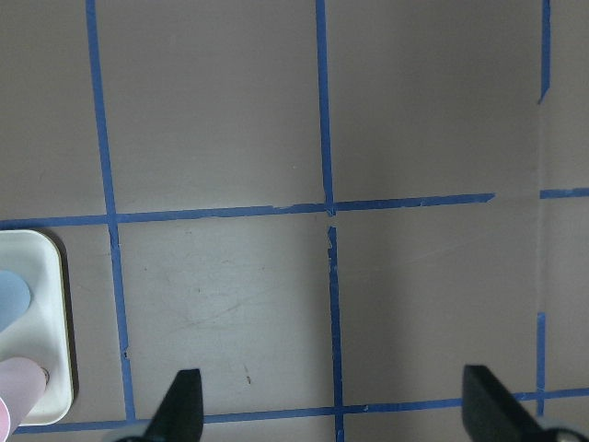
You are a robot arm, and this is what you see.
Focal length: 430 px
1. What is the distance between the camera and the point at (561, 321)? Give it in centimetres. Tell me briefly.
Roughly 49.8 cm.
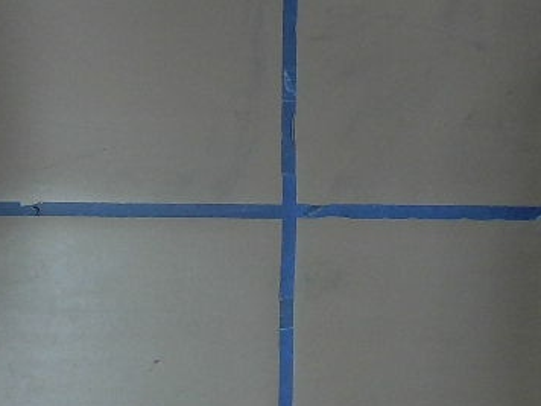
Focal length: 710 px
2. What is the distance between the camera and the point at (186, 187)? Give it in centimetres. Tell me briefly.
Roughly 49.9 cm.
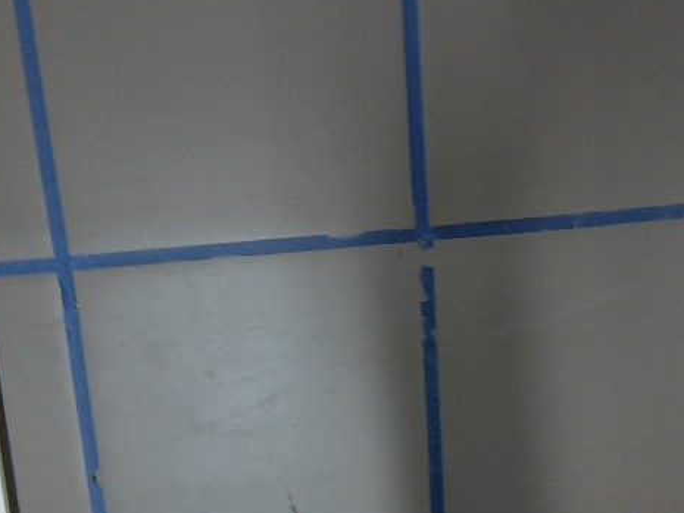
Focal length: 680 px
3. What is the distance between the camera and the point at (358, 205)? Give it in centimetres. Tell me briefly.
Roughly 46.4 cm.
